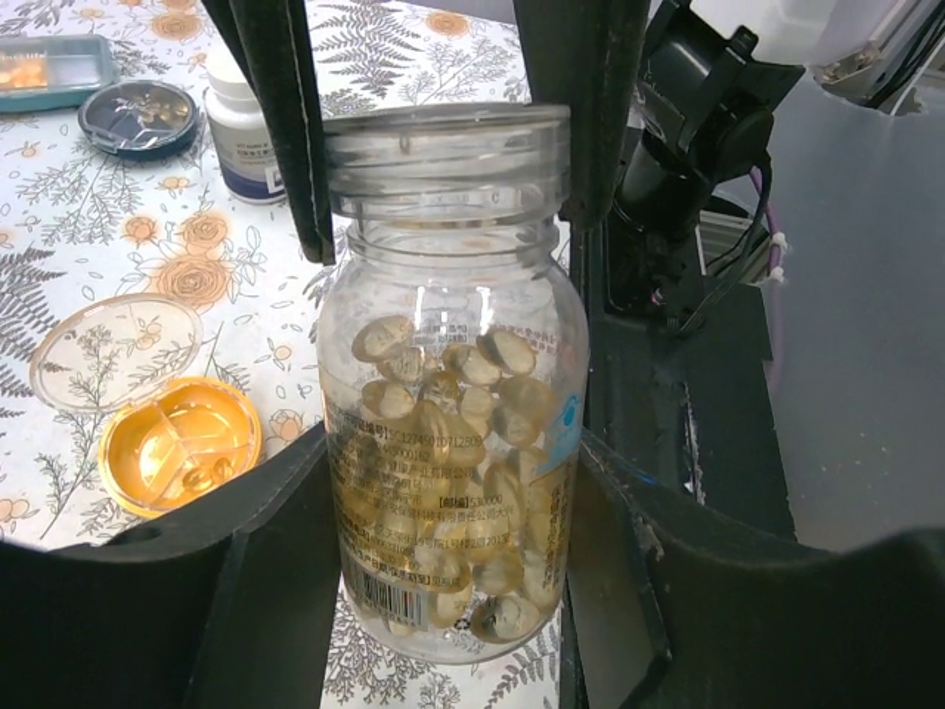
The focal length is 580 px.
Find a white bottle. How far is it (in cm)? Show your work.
Location: (234, 114)
Edge pixels: (214, 46), (259, 203)
Apparent size = √((259 - 214)² + (203 - 46)²) = 163 px
True size ≈ 9.4 cm
Depth = focal length · true size / apparent size = 580 · 9.4 / 163 = 33.4 cm
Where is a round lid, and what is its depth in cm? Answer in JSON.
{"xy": [107, 358], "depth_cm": 31.5}
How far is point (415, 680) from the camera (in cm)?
25.4
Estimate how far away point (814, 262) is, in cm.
43.9
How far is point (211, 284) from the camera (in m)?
0.351
